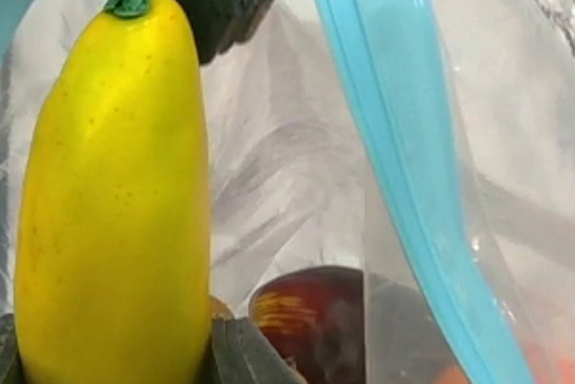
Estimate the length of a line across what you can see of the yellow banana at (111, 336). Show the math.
True size ≈ 2.8 cm
Opposite edges: (19, 343), (210, 329)
Apparent size = √((210 − 19)² + (343 − 329)²) = 192 px
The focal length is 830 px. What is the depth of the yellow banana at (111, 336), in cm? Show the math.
Distance from the camera = focal length × true size ÷ apparent size = 830 × 2.8 ÷ 192 = 12.1 cm
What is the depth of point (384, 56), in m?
0.097
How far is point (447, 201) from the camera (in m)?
0.107
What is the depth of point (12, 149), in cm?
47.0
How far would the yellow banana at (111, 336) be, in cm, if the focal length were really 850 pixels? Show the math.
Distance from the camera = focal length × true size ÷ apparent size = 850 × 2.8 ÷ 192 = 12.4 cm
